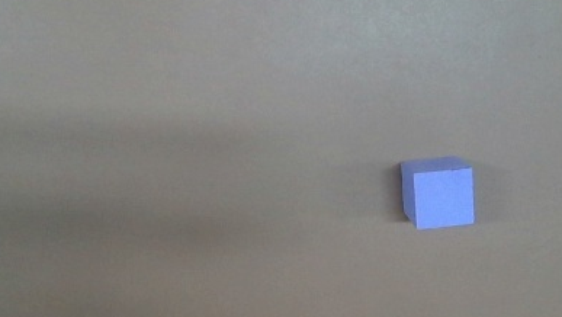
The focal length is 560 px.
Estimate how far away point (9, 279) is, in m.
0.659
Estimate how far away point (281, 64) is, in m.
0.598
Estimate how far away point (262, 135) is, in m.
0.616
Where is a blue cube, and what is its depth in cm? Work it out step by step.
Location: (437, 183)
Edges: (402, 195), (472, 190)
Span in pixels = √((472 − 402)² + (195 − 190)²) = 70 px
Physical span ≈ 7.1 cm
Depth = focal length × physical span ÷ span in pixels = 560 × 7.1 ÷ 70 = 56.8 cm
